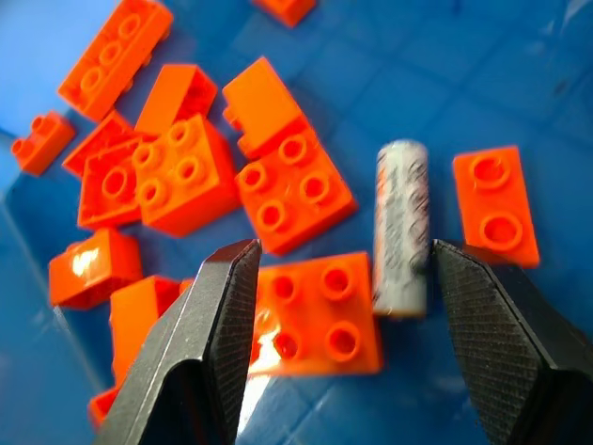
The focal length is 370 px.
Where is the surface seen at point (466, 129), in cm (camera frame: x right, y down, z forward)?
(5.3, -2.9, 11.5)

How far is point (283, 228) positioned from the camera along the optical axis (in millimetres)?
116

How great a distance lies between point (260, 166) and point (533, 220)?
8.0 centimetres

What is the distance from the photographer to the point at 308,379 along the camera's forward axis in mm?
107

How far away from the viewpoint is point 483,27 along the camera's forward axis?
0.403ft

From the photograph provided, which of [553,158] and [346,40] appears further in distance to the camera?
[346,40]

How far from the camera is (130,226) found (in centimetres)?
15.0

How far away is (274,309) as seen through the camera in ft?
0.34

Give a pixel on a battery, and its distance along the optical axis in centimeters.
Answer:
[403,228], 9.9 centimeters

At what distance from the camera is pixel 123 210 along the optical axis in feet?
0.46

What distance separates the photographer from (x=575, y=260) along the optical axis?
95 millimetres

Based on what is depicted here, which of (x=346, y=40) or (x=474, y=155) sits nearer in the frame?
(x=474, y=155)

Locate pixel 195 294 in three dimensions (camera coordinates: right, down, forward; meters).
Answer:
(-0.020, 0.014, 0.073)

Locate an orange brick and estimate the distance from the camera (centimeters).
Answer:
[315,323], 9.8 centimeters

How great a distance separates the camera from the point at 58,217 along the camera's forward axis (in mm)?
167

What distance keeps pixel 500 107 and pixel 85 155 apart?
0.16 meters

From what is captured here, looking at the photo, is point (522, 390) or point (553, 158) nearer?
point (522, 390)

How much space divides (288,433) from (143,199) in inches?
3.45

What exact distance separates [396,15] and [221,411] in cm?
14.1
